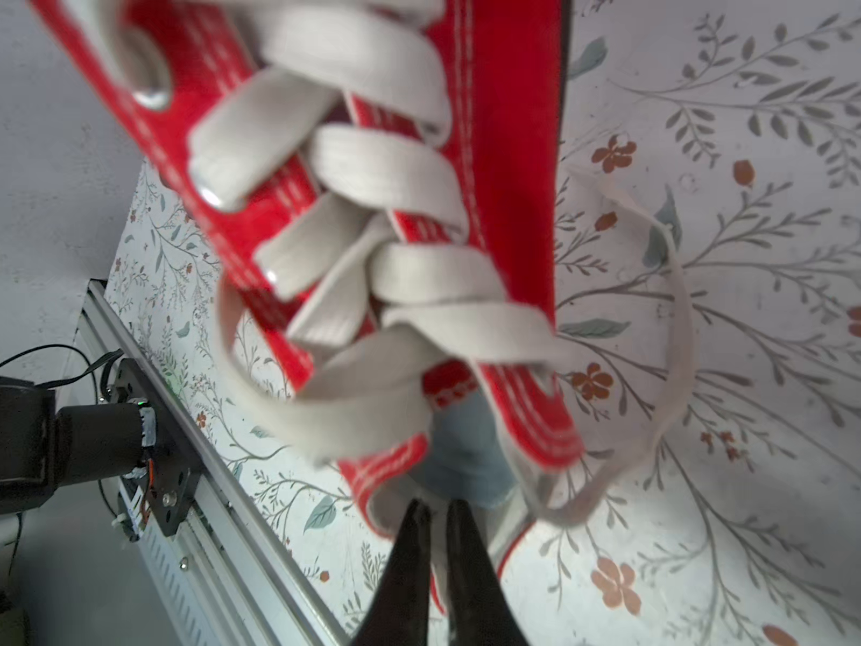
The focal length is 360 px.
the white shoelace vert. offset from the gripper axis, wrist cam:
Up: 10 cm
